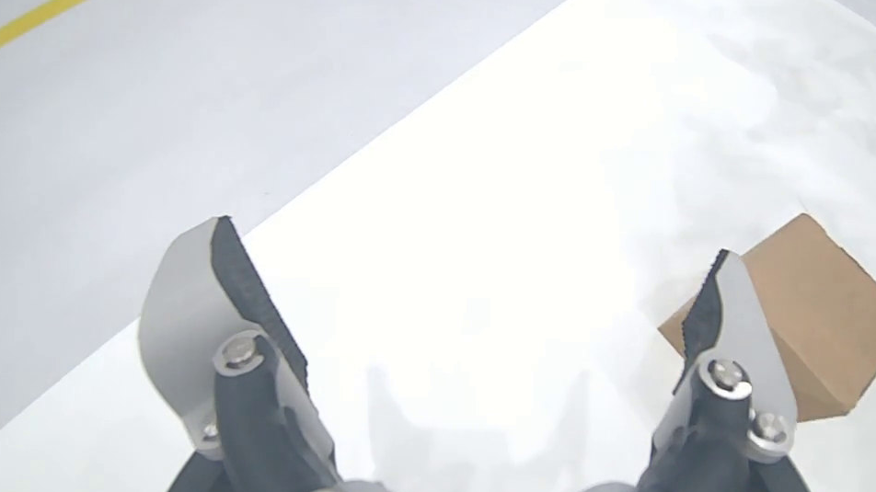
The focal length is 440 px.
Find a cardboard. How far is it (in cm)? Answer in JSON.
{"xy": [836, 326], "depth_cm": 21.5}
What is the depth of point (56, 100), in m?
1.077
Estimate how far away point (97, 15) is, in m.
1.240
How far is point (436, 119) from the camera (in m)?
0.354
